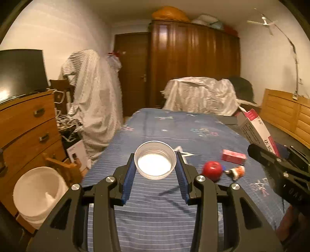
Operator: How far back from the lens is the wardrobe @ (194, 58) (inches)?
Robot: The wardrobe @ (194, 58) sits about 72.4 inches away.
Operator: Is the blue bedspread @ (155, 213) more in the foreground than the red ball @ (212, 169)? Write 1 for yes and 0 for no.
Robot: 1
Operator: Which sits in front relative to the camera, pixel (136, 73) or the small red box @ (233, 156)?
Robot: The small red box @ (233, 156) is closer to the camera.
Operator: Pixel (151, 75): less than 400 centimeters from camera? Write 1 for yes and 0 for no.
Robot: 1
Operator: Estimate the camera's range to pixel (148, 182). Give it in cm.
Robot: Maybe 34.7 centimeters.
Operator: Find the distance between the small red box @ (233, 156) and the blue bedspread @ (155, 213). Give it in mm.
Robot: About 432 millimeters apart.
